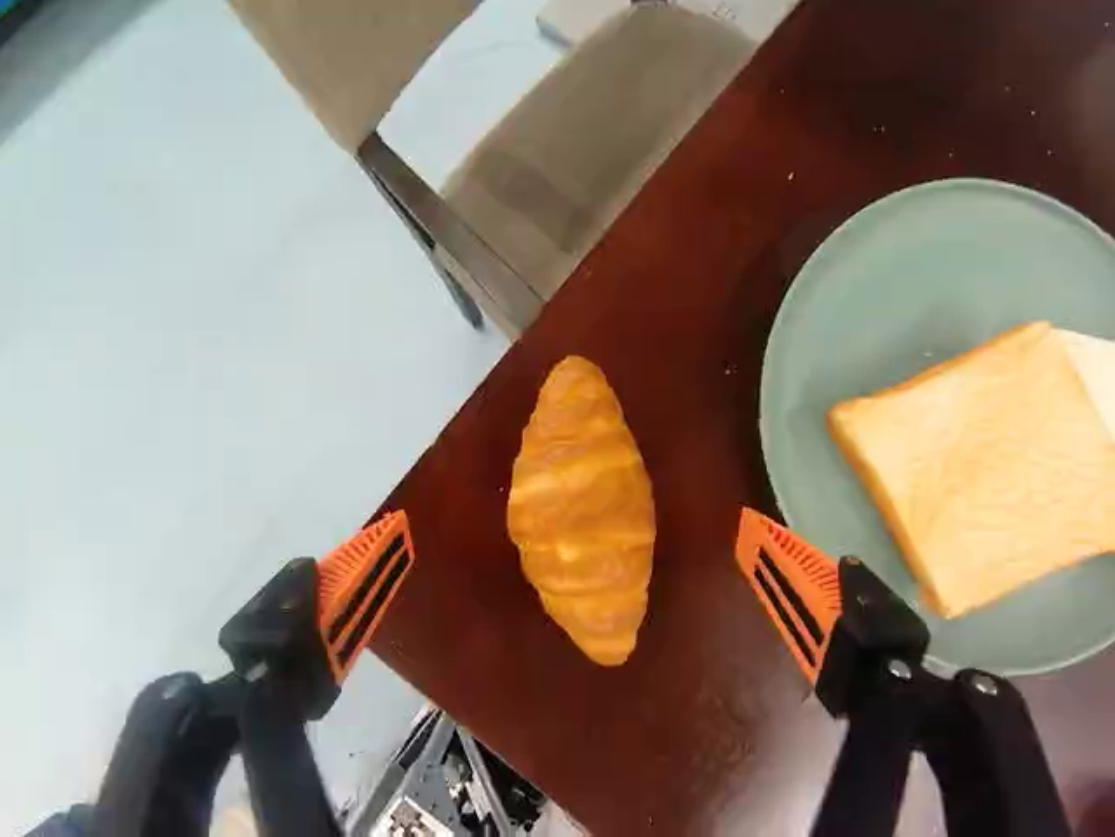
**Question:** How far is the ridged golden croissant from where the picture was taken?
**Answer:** 0.176 m

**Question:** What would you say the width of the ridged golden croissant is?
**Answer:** 0.065 m

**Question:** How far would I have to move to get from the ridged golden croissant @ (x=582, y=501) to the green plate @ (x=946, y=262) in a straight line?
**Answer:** 0.244 m

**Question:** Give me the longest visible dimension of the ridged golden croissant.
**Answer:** 0.126 m

